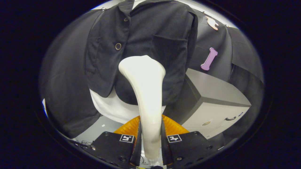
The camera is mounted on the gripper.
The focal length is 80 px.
Input: Is it the case that the surface at [128, 41] lies farther from the camera than the surface at [201, 37]?
Output: no
Input: Which sits further from the lens, the surface at [146, 48] or the surface at [206, 98]?
Output: surface at [146, 48]
Input: Okay, the surface at [210, 49] versus the surface at [147, 36]: which one's closer to the camera?
Output: surface at [147, 36]
Input: Could you estimate how far the surface at [101, 58] is from the camera? Answer in cm.
Output: 18.9
Input: I need the actual distance from the surface at [128, 41] to the surface at [206, 98], not the on-screen one. Answer in cm.
Output: 26.0
